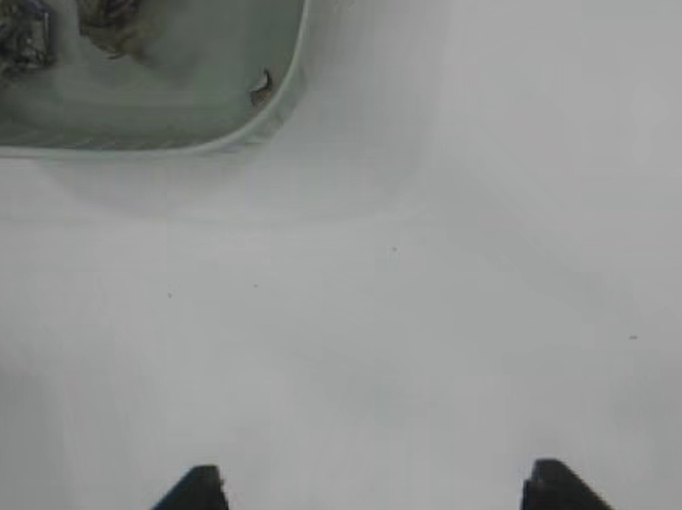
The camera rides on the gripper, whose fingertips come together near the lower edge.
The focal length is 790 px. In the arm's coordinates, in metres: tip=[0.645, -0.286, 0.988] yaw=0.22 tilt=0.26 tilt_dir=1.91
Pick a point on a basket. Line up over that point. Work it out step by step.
Basket: at (235, 18)
Where the gripper would land: (376, 303)
Error right in the picture ≈ -0.054 m
Error up in the picture ≈ 0.108 m
Picture right, in the arm's axes = (cos(yaw), sin(yaw)) = (cos(0.22), sin(0.22)) = (0.976, 0.218)
Picture up, in the arm's axes = (-sin(yaw), cos(yaw)) = (-0.218, 0.976)
Move = error right × picture right + error up × picture up = -0.054 × (0.976, 0.218) + 0.108 × (-0.218, 0.976) = (-0.076, 0.094) m
Target = tip + move = (0.645, -0.286) + (-0.076, 0.094) = (0.569, -0.192) m
Length of the move = √((-0.076)² + 0.094²) = 0.121 m
Lined up to begin with (within 0.02 m)? 0.121 ≥ 0.02, so no
